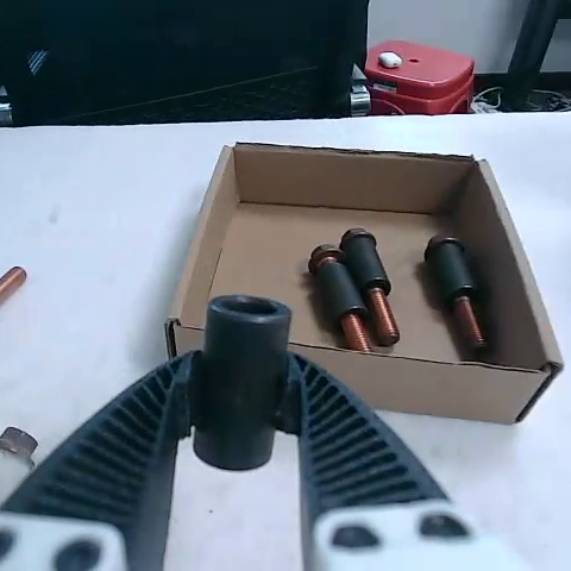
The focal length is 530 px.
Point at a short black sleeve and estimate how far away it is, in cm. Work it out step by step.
Location: (242, 399)
Endpoints: (245, 295), (245, 470)
Size in the image = 470 - 295 = 175 px
True size ≈ 4.1 cm
Distance from the camera = focal length · true size / size in the image = 530 · 4.1 / 175 = 12.4 cm
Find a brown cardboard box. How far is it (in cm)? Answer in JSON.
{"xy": [370, 383], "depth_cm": 22.4}
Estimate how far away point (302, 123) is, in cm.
44.2
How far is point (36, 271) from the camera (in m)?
0.307
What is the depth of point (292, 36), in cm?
68.0
